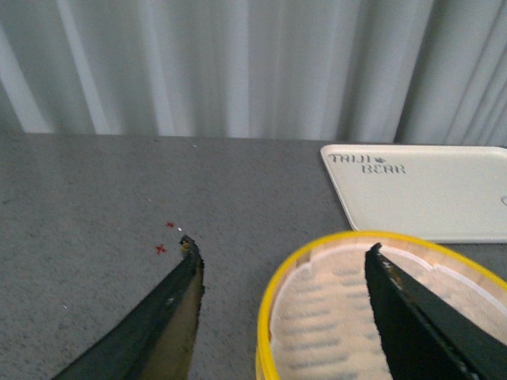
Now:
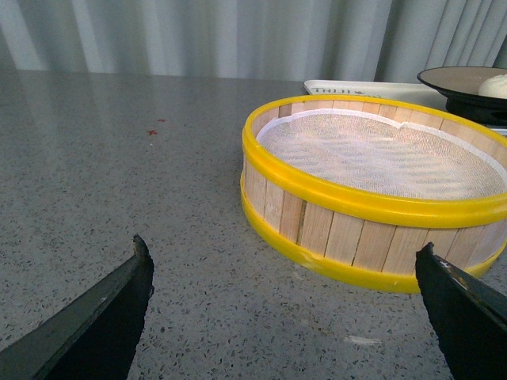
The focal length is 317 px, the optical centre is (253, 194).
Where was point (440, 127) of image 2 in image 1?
[479, 283]
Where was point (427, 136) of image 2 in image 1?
[463, 287]
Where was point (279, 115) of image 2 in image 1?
[297, 265]
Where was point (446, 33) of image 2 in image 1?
[474, 93]
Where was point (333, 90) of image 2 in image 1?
[351, 158]
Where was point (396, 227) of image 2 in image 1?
out of view
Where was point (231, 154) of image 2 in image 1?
[245, 290]
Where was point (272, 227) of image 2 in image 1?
out of view
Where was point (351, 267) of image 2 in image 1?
out of view
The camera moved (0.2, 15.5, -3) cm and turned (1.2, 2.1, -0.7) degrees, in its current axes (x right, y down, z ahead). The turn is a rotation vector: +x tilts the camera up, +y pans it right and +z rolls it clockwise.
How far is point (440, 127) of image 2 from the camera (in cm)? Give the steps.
Same point in image 1: (479, 283)
Lens distortion: small
Corrected for the turn = (479, 283) rotated by (-1.2, -2.1, 0.7) degrees = (462, 291)
Shift in y = 291 − 127 = 164 px
Pixels from centre = 291 − 194 = 97 px
Depth = (focal length × move down − pixels from centre × move ahead) / shift = (317 × 15.5 − 97 × (-3)) / 164 = (4913.5 − (-291)) / 164 = 5204.5 / 164 = 31.7 cm
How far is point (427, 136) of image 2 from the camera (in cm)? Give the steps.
Same point in image 1: (463, 287)
Lens distortion: small
Corrected for the turn = (463, 287) rotated by (-1.2, -2.1, 0.7) degrees = (447, 294)
Shift in y = 294 − 136 = 158 px
Pixels from centre = 294 − 194 = 100 px
Depth = (focal length × move down − pixels from centre × move ahead) / shift = (317 × 15.5 − 100 × (-3)) / 158 = (4913.5 − (-300)) / 158 = 5213.5 / 158 = 33.0 cm
